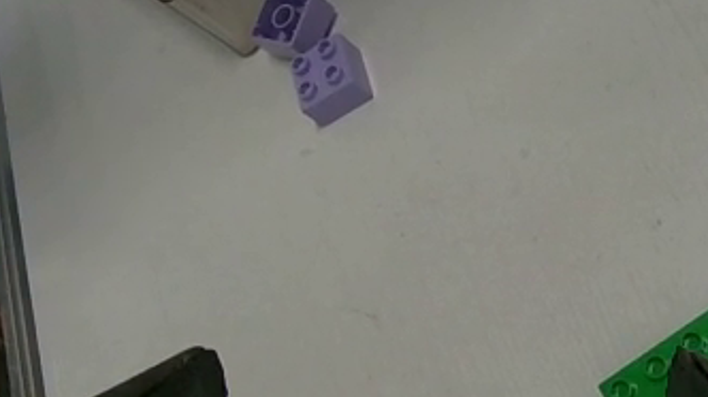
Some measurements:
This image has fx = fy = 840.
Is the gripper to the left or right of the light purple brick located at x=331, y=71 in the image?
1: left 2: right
2
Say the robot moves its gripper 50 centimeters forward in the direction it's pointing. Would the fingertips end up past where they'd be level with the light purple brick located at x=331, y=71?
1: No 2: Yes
2
